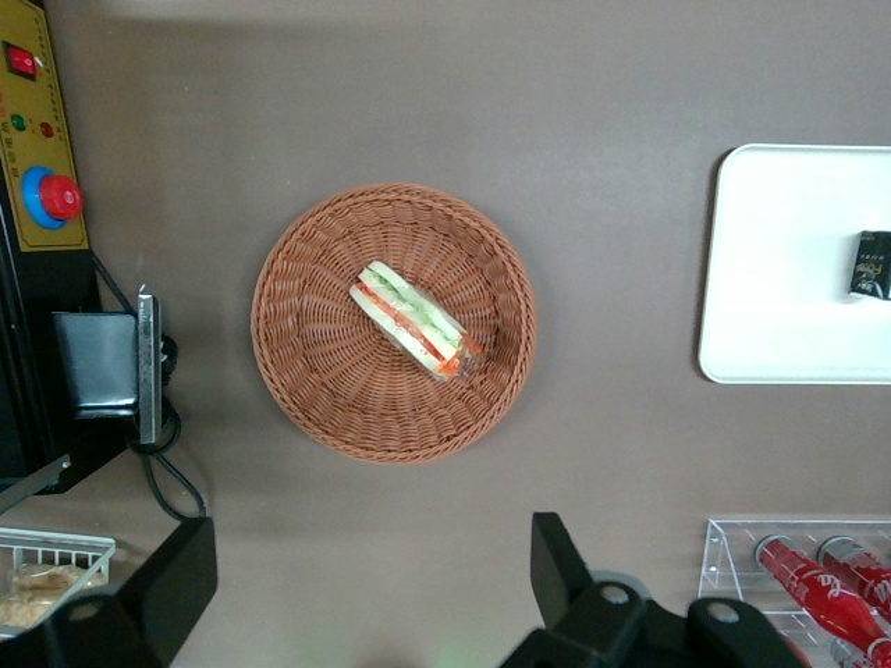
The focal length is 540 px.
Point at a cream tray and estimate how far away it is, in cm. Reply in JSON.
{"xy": [780, 279], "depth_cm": 61.1}
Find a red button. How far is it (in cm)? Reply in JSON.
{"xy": [42, 195], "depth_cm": 50.4}
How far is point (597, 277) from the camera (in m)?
0.61
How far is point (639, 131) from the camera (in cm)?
57.7
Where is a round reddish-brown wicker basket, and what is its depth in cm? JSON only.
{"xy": [322, 383], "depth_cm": 60.7}
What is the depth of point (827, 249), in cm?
60.6
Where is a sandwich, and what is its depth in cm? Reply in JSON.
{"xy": [415, 320], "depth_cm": 51.2}
